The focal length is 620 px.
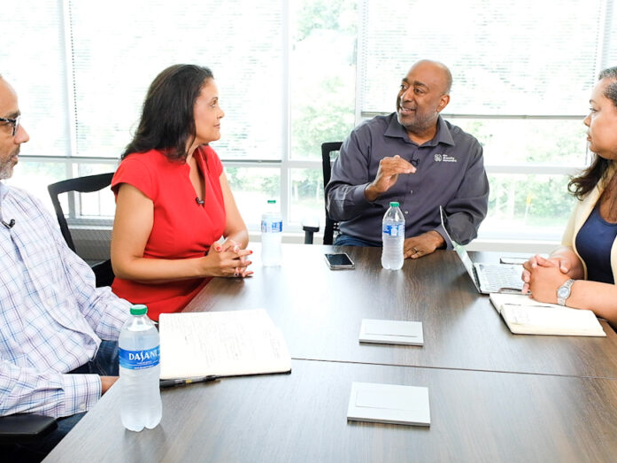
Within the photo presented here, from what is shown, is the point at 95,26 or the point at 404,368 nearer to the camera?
the point at 404,368

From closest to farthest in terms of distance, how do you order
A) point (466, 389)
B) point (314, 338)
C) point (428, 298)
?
1. point (466, 389)
2. point (314, 338)
3. point (428, 298)

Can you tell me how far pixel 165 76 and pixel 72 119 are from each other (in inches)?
110

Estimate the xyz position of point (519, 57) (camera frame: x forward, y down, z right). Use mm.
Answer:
(4274, -1196, 1452)

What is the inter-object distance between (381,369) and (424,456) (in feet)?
1.14

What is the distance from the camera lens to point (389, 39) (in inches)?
171

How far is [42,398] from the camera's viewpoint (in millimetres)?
1416

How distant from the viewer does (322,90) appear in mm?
4522

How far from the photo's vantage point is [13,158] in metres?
1.70

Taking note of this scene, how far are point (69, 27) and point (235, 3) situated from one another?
1.26m

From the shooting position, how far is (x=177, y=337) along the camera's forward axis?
4.80ft

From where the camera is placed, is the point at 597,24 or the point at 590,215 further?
the point at 597,24

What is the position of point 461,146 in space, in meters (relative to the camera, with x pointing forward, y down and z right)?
(3.02, -0.41, 0.75)

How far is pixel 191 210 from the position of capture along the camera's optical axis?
2.28 meters

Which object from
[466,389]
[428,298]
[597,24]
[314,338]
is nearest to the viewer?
[466,389]

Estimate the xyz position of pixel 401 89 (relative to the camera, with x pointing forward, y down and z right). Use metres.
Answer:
(3.06, -0.70, 0.46)

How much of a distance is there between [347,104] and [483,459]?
3.72m

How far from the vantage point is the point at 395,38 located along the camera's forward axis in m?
4.33

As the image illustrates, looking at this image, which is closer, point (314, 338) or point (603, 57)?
point (314, 338)

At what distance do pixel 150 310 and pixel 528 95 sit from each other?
10.7 feet

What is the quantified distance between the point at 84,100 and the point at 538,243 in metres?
3.55

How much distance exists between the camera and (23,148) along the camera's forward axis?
16.0ft

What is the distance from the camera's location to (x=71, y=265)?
1.95 meters
